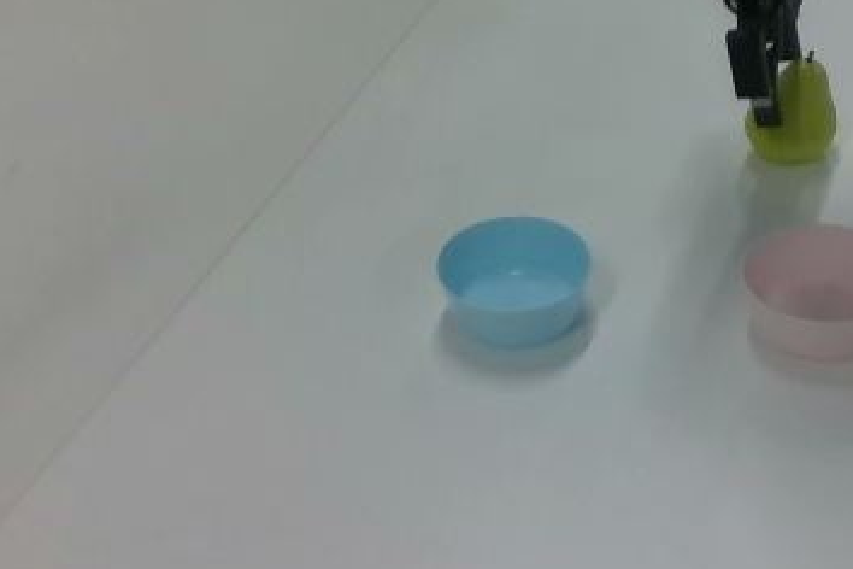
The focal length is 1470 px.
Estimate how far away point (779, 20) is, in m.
1.157
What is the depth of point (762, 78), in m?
1.137
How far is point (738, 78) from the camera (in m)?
1.145
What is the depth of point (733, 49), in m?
1.132
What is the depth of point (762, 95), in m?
1.146
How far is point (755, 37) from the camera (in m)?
1.121
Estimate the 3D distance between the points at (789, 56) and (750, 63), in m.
0.135
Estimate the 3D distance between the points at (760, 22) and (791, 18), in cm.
9.6
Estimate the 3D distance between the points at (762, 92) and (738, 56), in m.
0.035
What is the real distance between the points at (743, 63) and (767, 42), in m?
0.045
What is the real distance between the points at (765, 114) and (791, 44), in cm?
10.0
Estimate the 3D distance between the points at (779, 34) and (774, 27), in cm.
0.7
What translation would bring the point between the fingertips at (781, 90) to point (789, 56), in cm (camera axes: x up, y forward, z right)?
3.1, 2.7, 1.1
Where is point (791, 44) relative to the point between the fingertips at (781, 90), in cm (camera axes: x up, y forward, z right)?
4.0, 1.8, 1.2
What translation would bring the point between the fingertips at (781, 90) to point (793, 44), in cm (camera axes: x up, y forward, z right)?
4.0, 1.8, 1.4
